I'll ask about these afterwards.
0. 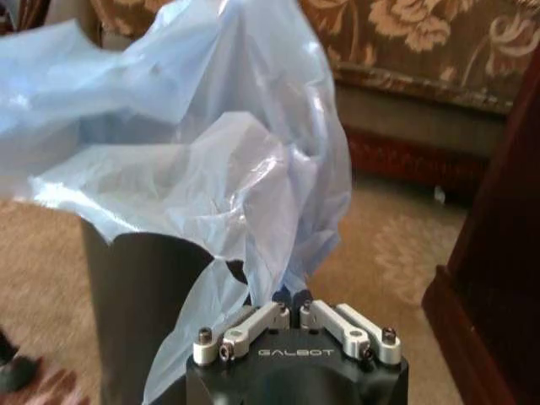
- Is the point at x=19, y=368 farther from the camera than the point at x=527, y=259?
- No.
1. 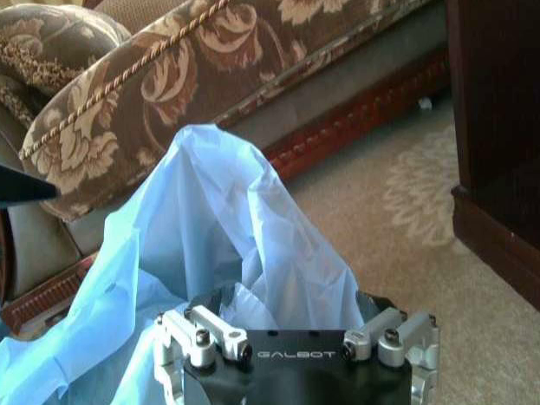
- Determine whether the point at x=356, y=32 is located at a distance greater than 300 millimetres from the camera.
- Yes.
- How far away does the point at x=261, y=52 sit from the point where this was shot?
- 620 millimetres.
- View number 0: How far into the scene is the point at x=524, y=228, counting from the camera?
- 442 millimetres.
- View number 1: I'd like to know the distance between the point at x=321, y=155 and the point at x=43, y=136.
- 668 millimetres.
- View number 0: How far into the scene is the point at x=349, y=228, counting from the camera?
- 712 millimetres.
